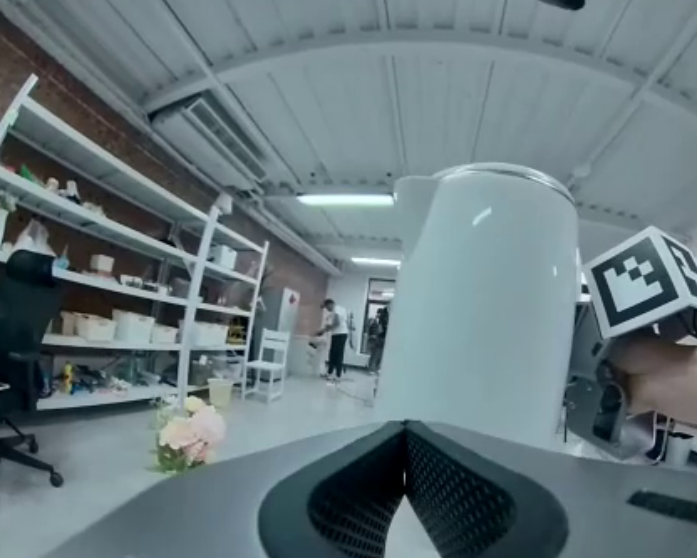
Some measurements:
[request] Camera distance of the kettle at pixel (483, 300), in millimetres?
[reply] 135mm
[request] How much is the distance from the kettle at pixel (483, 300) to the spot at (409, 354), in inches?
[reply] 2.4in
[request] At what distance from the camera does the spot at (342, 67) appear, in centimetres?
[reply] 179.6cm
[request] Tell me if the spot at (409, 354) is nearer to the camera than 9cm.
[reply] no
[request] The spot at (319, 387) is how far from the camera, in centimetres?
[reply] 409.3cm
